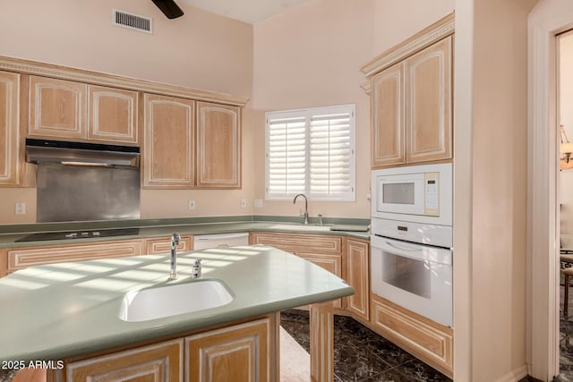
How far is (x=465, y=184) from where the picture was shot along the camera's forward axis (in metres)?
1.84

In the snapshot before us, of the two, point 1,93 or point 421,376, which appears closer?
point 421,376

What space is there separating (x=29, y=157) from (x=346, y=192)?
10.3 ft

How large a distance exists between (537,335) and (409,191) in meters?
1.27

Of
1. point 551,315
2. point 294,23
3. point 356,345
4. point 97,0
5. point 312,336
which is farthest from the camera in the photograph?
point 294,23

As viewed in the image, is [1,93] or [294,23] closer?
[1,93]

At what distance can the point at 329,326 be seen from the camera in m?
1.30

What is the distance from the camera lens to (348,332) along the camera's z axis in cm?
274

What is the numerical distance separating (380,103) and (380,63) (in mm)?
342

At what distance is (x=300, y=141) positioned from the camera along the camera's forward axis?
149 inches

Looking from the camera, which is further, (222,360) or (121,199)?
(121,199)

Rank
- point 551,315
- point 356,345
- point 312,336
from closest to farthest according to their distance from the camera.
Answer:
point 312,336
point 551,315
point 356,345

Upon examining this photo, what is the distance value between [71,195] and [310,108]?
282 centimetres

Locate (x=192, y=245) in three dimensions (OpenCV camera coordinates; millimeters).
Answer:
(-954, 557, 3023)

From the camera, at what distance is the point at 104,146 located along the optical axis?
9.37 feet

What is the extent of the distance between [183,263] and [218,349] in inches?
27.1

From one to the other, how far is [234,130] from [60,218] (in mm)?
2023

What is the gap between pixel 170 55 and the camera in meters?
3.62

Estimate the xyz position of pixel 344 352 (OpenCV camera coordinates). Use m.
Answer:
(0.47, 1.31, 2.40)

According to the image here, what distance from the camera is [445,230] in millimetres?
1978

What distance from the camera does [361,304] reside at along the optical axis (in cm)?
283

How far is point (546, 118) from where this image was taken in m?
1.99

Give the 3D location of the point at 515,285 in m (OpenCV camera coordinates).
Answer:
(1.56, 0.65, 2.03)
